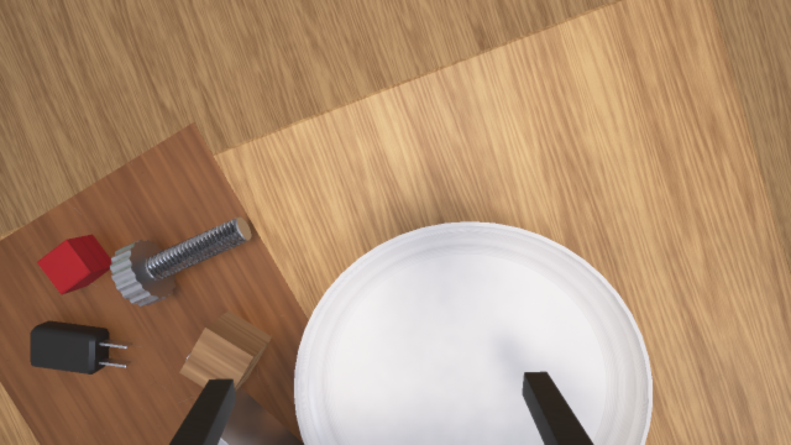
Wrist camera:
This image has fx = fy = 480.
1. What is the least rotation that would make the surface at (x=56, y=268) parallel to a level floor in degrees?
0°
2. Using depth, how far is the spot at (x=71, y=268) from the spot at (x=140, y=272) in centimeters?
4.9cm
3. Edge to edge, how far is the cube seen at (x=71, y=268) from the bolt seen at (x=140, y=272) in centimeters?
2.1cm
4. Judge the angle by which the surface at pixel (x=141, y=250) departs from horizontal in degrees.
90°
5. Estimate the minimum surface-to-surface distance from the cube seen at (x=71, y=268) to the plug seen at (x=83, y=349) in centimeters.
2.6cm
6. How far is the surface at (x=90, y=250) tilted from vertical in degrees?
0°
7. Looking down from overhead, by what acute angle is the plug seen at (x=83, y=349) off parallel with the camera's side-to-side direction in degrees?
6°
